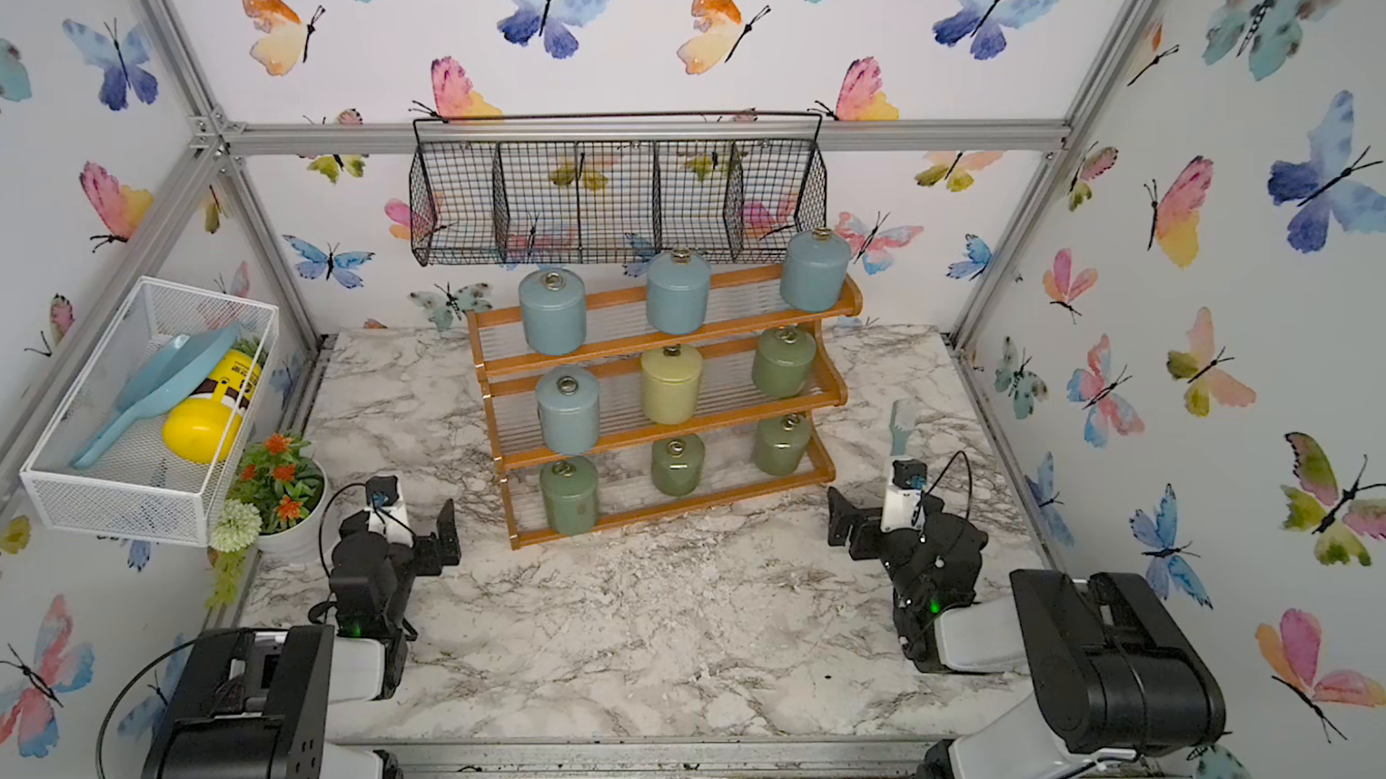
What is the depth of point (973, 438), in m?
1.10
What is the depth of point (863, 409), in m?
1.14
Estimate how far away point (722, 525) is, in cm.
99.8
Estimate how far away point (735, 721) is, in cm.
83.1
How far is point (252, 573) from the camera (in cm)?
97.4
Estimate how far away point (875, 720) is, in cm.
83.0
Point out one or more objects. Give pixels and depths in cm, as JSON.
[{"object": "green canister", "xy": [782, 359], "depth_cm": 91.0}, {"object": "green canister", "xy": [569, 483], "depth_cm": 92.3}, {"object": "yellow-green canister", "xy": [671, 375], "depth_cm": 86.7}, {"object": "potted orange flower plant", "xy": [277, 507], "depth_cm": 86.4}]
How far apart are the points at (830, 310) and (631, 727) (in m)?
0.57
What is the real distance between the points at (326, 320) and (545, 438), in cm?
58.4
